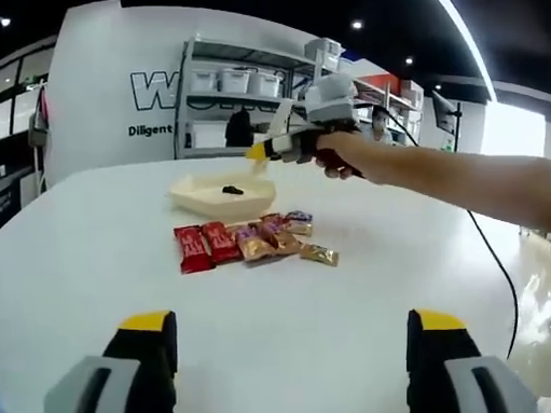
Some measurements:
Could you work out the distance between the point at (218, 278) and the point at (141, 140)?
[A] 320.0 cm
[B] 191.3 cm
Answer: [A] 320.0 cm
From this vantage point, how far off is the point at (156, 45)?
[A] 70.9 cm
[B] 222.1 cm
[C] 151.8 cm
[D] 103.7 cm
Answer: [B] 222.1 cm
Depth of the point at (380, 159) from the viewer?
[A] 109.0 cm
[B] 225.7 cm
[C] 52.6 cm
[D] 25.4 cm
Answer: [D] 25.4 cm
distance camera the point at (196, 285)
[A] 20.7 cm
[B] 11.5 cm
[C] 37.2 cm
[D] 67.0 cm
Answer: [A] 20.7 cm
